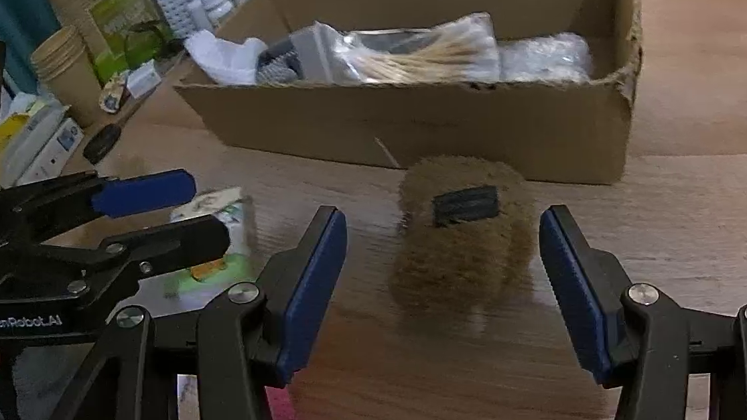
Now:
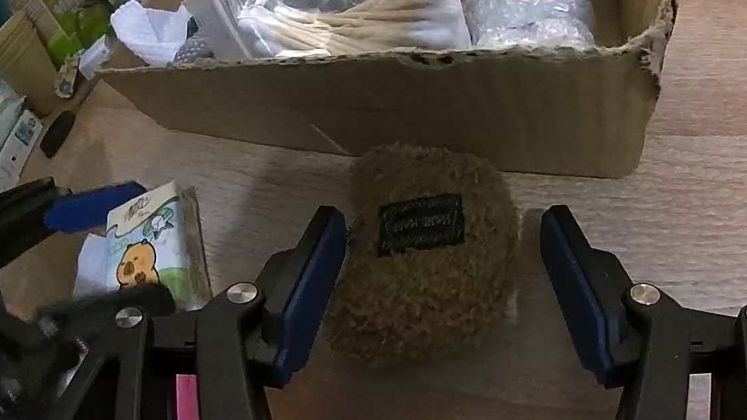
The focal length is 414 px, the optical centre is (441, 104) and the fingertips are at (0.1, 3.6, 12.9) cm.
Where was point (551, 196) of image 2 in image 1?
[555, 197]
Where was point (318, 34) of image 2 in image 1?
[391, 69]
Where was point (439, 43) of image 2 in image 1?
[483, 79]
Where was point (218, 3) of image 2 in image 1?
[318, 38]
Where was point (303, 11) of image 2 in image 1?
[377, 52]
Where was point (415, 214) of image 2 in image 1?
[462, 199]
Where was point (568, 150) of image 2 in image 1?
[569, 159]
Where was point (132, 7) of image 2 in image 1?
[206, 36]
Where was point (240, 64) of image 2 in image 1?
[328, 85]
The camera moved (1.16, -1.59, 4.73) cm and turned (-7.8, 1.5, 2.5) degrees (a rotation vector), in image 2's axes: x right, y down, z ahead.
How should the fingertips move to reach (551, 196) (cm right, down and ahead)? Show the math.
Match in image 1: (555, 197)
Lens distortion: small
Corrected for the turn = (555, 197) rotated by (7.8, -1.5, -2.5) degrees = (544, 134)
Parallax in y = 134 - 196 = -62 px
Pixels from centre = 134 - 104 = 30 px
Depth = (focal length * move down - pixels from centre * move ahead) / parallax = (414 * (-1.59) - 30 * 4.73) / (-62) = (-658.26 - 141.9) / (-62) = -800.16 / (-62) = 12.9 cm
Right of the camera ~ 3.6 cm
Down from the camera ~ 3.0 cm
From the fingertips = (right, down, depth) - fingertips = (3.6, 3.0, 12.9) - (0.1, 3.6, 12.9) = (3.5, -0.6, 0.0) cm
Would the fingertips close on that exact spot? maybe
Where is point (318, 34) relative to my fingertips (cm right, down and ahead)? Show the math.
Match in image 1: (391, 69)
Lens distortion: too large to triangulate
Depth by eye ~ 12.3 cm
Right of the camera ~ -3.8 cm
Down from the camera ~ -2.2 cm
From the fingertips = (right, down, depth) - fingertips = (-3.8, -2.2, 12.3) - (0.1, 3.6, 12.9) = (-3.9, -5.8, -0.6) cm
Would the fingertips close on that exact spot? no
